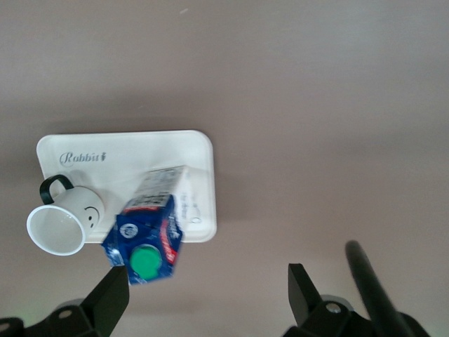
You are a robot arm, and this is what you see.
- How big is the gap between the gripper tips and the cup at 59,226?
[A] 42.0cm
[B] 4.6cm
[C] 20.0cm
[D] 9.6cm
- [A] 42.0cm
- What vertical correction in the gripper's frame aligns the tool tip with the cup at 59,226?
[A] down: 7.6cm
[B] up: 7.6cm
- [A] down: 7.6cm
